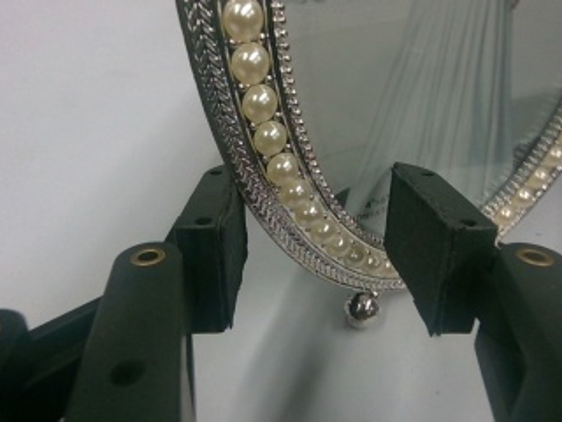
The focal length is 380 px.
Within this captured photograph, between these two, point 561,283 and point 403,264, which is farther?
point 403,264

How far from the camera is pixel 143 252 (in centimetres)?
7.6

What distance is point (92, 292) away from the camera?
13.3 centimetres

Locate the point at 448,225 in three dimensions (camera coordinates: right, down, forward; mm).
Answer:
(33, 3, 74)

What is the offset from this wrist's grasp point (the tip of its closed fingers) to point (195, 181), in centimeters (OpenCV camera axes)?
(-4.4, -0.8, 5.6)

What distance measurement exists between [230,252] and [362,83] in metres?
0.052

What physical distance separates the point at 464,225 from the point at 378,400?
70 mm

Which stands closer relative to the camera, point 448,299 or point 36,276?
point 448,299

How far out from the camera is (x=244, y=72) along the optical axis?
0.076 m

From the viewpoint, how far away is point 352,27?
0.283ft

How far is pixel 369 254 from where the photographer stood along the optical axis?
10.4cm

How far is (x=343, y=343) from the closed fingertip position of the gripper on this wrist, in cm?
5.3

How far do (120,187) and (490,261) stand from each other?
0.140 meters

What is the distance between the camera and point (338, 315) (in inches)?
5.17

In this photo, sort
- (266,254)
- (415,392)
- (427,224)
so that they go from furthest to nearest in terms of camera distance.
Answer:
(266,254)
(415,392)
(427,224)

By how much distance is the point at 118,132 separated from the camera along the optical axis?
0.590 feet

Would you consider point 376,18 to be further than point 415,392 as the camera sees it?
No

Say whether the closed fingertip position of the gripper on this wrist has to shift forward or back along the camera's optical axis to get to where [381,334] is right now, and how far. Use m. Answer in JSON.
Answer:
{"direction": "forward", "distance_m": 0.020}

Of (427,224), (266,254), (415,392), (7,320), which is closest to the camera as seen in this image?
(7,320)

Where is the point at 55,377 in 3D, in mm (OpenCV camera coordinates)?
(-35, 26, 61)

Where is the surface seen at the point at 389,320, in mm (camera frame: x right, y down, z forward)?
(37, 38, 130)

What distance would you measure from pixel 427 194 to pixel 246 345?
0.248ft

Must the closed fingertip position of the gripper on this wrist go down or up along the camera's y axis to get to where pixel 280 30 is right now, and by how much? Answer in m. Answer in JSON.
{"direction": "up", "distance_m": 0.032}

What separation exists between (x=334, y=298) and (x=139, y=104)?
0.444 ft

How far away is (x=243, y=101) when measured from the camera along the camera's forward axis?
78 millimetres

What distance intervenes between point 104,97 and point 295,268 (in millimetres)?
133

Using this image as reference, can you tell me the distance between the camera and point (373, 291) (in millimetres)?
115
